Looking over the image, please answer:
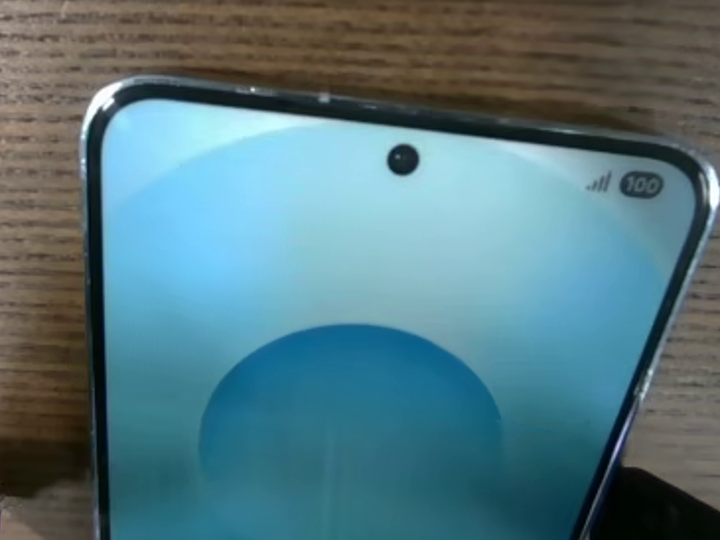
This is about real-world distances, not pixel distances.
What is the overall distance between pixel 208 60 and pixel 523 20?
37 millimetres

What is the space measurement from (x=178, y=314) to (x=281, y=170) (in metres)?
0.023

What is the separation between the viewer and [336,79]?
0.077 meters

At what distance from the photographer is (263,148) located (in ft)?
0.232

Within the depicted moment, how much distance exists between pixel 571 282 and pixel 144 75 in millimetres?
57

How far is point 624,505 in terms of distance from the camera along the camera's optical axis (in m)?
0.095

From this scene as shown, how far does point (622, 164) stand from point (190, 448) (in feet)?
0.215

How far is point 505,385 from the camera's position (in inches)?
3.37

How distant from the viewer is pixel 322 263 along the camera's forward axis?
0.077 metres

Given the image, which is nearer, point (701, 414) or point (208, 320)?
point (208, 320)

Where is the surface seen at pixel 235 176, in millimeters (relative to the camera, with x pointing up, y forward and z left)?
(11, 72, 14)

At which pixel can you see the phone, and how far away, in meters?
[385, 349], 0.082 meters

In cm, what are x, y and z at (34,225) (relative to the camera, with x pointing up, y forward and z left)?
(0.6, 8.1, 4.3)

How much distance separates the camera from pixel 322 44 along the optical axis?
7.5 cm

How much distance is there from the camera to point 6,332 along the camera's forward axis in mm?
87

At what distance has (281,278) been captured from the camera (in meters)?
0.077

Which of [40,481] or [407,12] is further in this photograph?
[40,481]
